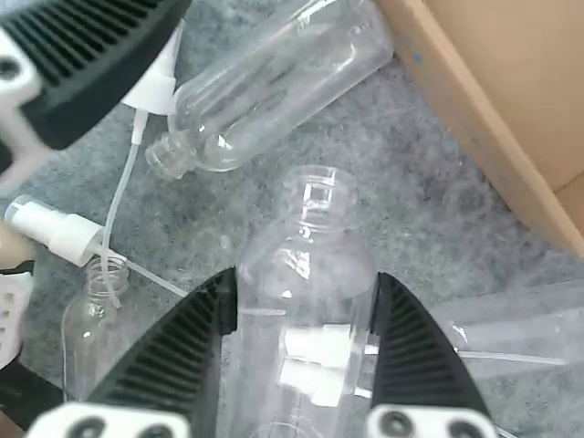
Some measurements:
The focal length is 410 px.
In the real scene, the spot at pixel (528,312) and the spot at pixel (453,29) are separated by 6 inches, point to point.
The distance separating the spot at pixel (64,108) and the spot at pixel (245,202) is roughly 5 inches.
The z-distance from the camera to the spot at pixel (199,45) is 8 inches.
